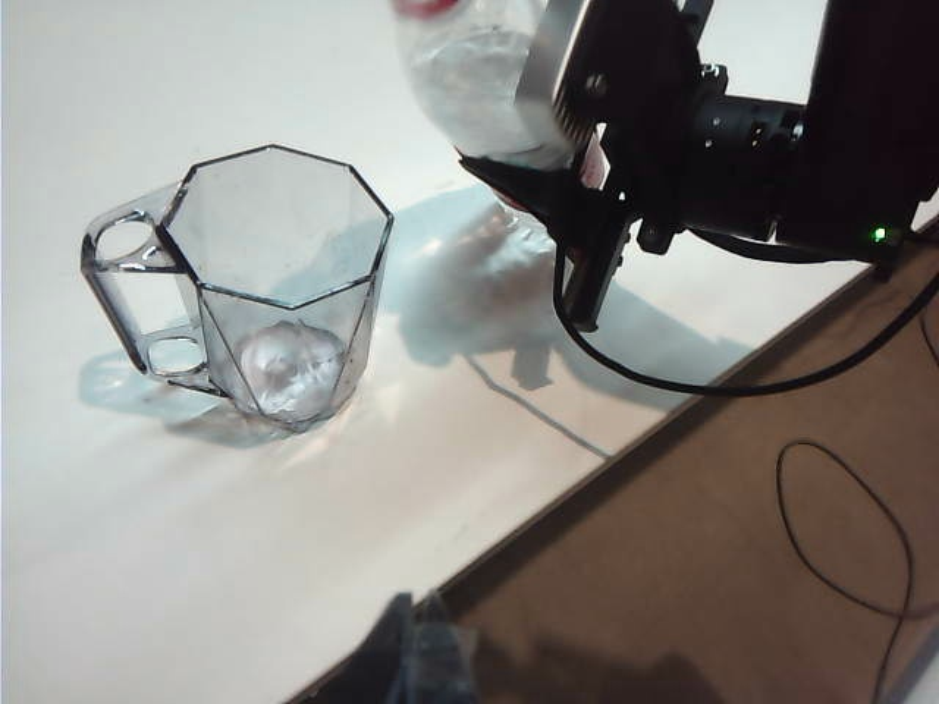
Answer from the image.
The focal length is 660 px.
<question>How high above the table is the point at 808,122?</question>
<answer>approx. 0.157 m</answer>
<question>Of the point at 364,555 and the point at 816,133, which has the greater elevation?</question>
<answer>the point at 816,133</answer>
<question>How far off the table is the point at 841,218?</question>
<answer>approx. 0.135 m</answer>
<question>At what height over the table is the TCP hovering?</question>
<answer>approx. 0.185 m</answer>
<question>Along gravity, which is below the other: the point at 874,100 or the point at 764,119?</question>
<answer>the point at 764,119</answer>
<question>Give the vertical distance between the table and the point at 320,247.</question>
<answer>approx. 0.062 m</answer>
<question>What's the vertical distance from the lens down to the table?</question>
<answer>approx. 0.285 m</answer>
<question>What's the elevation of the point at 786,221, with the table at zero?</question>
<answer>approx. 0.123 m</answer>
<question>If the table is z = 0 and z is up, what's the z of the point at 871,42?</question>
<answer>approx. 0.191 m</answer>
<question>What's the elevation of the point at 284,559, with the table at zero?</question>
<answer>approx. 0.000 m</answer>
